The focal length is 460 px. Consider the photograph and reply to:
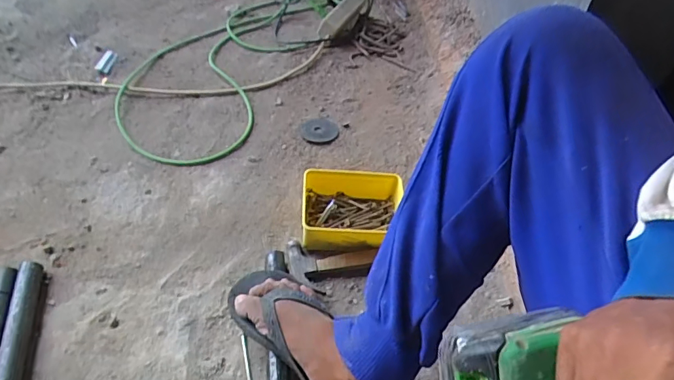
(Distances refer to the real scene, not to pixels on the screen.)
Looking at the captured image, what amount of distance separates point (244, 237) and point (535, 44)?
499mm

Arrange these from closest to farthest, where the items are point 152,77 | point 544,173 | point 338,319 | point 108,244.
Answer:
point 544,173 → point 338,319 → point 108,244 → point 152,77

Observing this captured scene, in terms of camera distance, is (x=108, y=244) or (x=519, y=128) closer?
(x=519, y=128)

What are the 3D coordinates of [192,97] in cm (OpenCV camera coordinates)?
(-29.4, -18.7, 93.2)

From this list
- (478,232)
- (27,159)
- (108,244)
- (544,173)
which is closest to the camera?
(544,173)

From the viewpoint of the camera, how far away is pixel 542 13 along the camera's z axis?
1.337ft

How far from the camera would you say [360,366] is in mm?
485

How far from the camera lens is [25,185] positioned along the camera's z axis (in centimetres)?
76.7

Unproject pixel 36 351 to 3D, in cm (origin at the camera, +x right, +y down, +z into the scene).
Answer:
(-39.4, 21.2, 60.1)

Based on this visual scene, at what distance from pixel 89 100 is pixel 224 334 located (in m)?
0.577

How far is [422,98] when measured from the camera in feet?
3.163

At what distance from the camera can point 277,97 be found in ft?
3.092

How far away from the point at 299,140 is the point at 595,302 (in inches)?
23.70

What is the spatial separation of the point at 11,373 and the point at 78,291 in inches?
4.88

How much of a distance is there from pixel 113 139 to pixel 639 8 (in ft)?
2.697

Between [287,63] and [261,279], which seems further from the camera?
[287,63]

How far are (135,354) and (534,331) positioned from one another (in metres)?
0.508

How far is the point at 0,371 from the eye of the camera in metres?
0.556

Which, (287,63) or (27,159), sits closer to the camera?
(27,159)

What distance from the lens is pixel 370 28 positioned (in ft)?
3.783

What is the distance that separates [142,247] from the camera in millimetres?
704

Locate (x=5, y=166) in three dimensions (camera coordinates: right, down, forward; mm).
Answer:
(-578, -42, 799)

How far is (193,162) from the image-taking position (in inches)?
32.37
